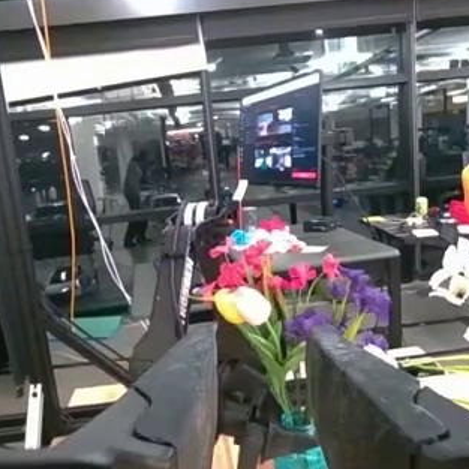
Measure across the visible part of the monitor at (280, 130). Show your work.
Actual size ≈ 29.7 cm
Edge pixels: (280, 84), (280, 185)
Size in pixels = 185 − 84 = 101 px
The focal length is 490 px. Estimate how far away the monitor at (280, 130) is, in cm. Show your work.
Depth = focal length × actual size / size in pixels = 490 × 29.7 / 101 = 144.1 cm
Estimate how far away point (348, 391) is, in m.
0.078
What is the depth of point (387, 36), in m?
3.487
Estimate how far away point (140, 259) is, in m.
3.564
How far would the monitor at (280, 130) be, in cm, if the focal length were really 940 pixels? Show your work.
Depth = focal length × actual size / size in pixels = 940 × 29.7 / 101 = 276.4 cm
